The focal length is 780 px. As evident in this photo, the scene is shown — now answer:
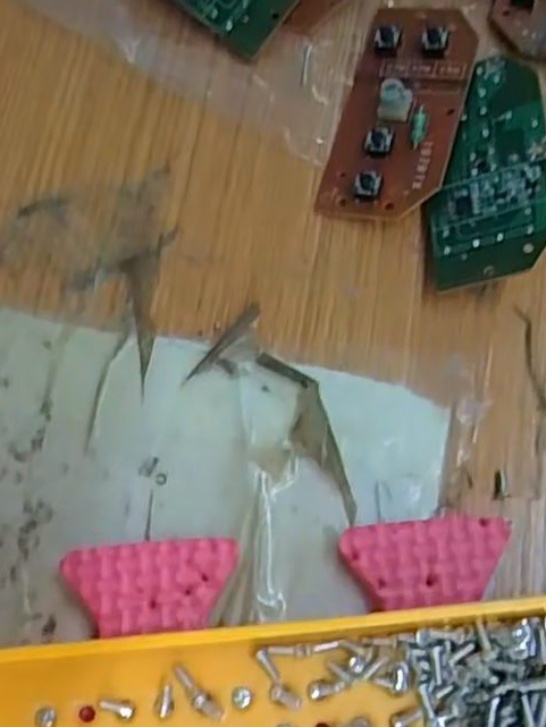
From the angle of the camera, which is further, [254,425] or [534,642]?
[254,425]

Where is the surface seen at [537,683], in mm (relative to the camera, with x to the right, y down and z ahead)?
(46, 56, 129)

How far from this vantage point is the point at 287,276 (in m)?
0.19

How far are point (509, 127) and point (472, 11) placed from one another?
0.04 metres

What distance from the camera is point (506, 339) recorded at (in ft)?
0.59

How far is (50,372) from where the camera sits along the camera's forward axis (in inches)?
7.11

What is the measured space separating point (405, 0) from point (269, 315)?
0.315 feet

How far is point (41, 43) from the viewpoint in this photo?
0.696 feet

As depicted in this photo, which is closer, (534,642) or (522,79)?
(534,642)

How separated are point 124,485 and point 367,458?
0.176 ft

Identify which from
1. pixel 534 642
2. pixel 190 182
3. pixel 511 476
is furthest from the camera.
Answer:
pixel 190 182

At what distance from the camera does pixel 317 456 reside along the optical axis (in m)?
0.17

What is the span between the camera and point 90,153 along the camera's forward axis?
200 millimetres

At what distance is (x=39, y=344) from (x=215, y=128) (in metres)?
0.07

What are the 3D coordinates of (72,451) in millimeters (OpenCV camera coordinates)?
(-44, 20, 174)

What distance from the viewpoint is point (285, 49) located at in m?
0.21

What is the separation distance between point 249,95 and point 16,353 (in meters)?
0.09

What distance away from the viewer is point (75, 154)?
201 mm

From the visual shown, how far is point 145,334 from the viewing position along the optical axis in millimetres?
181

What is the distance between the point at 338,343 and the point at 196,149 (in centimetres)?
6.0

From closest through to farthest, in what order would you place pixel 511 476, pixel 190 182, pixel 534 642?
pixel 534 642 < pixel 511 476 < pixel 190 182

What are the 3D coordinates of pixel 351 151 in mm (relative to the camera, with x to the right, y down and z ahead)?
(19, -51, 194)
